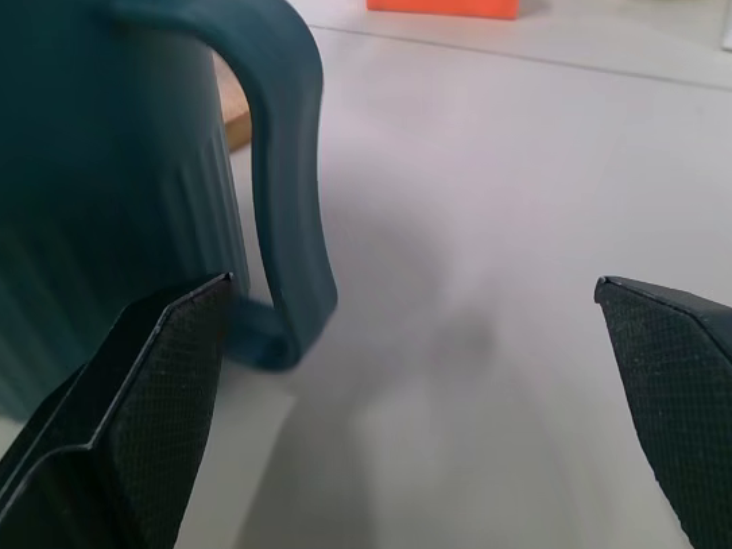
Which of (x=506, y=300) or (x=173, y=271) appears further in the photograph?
(x=506, y=300)

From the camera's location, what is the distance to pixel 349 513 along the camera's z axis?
0.106 meters

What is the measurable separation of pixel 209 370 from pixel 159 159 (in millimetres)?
36

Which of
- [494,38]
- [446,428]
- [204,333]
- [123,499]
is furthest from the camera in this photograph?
[494,38]

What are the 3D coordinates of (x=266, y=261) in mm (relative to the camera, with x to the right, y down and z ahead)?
(-18, -2, 95)

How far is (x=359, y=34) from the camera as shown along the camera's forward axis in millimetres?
311

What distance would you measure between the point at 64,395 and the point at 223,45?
0.157 feet

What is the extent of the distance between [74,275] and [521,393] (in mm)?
97

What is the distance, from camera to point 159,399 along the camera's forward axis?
2.64 inches

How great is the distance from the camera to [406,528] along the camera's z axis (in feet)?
0.341

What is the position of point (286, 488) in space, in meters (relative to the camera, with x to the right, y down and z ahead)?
(-0.016, 0.044, 0.110)

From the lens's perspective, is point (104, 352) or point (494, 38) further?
point (494, 38)

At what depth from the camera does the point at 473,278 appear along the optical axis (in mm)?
156

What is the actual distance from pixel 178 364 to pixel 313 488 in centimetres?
5.1

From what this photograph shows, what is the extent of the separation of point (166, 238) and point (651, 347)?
8.4 cm

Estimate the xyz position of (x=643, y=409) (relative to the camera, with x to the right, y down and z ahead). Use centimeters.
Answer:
(4.5, 2.2, 8.6)

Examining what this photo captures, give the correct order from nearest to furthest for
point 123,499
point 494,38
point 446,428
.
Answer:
1. point 123,499
2. point 446,428
3. point 494,38

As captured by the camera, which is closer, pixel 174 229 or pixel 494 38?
pixel 174 229

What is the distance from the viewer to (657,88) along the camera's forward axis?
25.7 cm

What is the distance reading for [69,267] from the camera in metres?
0.089

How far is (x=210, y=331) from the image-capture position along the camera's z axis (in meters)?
0.085

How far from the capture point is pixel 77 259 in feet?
0.290
